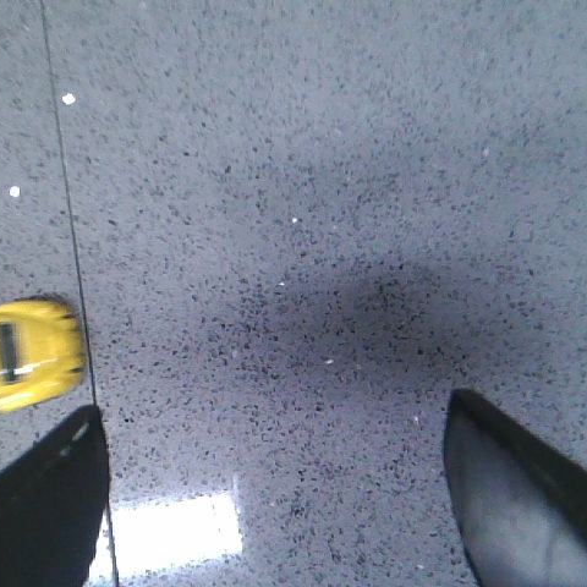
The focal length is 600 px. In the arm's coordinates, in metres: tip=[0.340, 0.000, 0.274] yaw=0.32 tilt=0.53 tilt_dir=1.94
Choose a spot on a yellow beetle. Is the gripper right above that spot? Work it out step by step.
Yellow beetle: at (7, 357)
Going straight down, the gripper lands at: (294, 410)
Gap right in the image ≈ -0.120 m
Gap up in the image ≈ 0.025 m
Image right, in the arm's axes = (cos(yaw), sin(yaw)) = (cos(0.32), sin(0.32)) = (0.949, 0.315)
Image up, in the arm's axes = (-sin(yaw), cos(yaw)) = (-0.315, 0.949)
Move = gap right · image right + gap up · image up = -0.120 · (0.949, 0.315) + 0.025 · (-0.315, 0.949) = (-0.122, -0.014) m
New position = tip + move = (0.340, 0.000) + (-0.122, -0.014) = (0.218, -0.014) m
Distance to move = √((-0.122)² + (-0.014)²) = 0.123 m
Lined up (within 0.02 m)? 0.123 ≥ 0.02, so no
